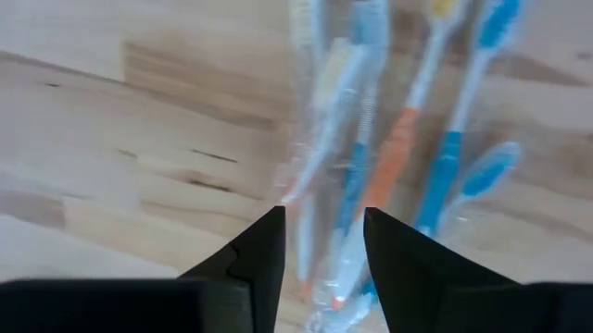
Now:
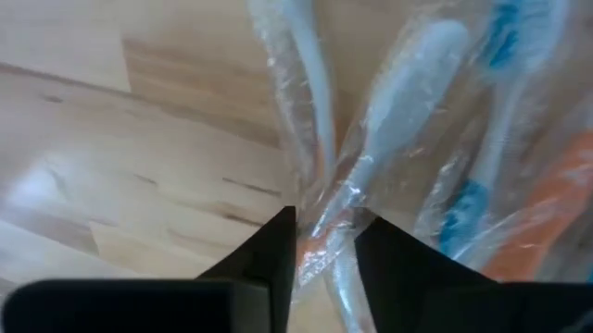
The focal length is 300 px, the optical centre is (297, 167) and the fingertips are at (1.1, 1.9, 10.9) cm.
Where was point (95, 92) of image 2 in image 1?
[93, 80]
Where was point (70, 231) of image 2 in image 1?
[41, 208]
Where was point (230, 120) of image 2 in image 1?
[202, 104]
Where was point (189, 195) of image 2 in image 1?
[162, 165]
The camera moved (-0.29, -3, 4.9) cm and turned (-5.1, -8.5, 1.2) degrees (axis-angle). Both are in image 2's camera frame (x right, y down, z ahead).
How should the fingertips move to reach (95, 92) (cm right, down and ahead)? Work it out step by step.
In image 1: (93, 80)
Lens distortion: small
With the camera's turn undone = (93, 80) rotated by (5.1, 8.5, -1.2) degrees = (146, 63)
Disparity in x = 146 - 95 = 51 px
Pixels from centre = 146 - 297 = -151 px
Depth = (focal length × move right - pixels from centre × move ahead) / disparity = (300 × (-0.29) - (-151) × 4.9) / 51 = (-87 - (-739.9)) / 51 = 652.9 / 51 = 12.8 cm
Right of the camera = (x - centre x) × depth / focal length = (95 - 297) × 12.8 / 300 = -8.6 cm
Down from the camera = (y - centre y) × depth / focal length = (92 - 167) × 12.8 / 300 = -3.2 cm
Offset = (right, down, depth) - fingertips = (-8.6, -3.2, 12.8) - (1.1, 1.9, 10.9) = (-9.7, -5.1, 1.9) cm
Between the fingers? no
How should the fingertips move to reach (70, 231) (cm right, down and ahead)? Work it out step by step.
In image 1: (41, 208)
Lens distortion: small
With the camera's turn undone = (41, 208) rotated by (5.1, 8.5, -1.2) degrees = (112, 183)
Disparity in y = 183 - 231 = -48 px
Pixels from centre = 183 - 167 = 16 px
Depth = (focal length × move down - pixels from centre × move ahead) / disparity = (300 × (-3) - 16 × 4.9) / (-48) = (-900 - 78.4) / (-48) = -978.4 / (-48) = 20.4 cm
Right of the camera ≈ -15.6 cm
Down from the camera ≈ 4.4 cm
Offset = (right, down, depth) - fingertips = (-15.6, 4.4, 20.4) - (1.1, 1.9, 10.9) = (-16.7, 2.5, 9.5) cm
Between the fingers? no
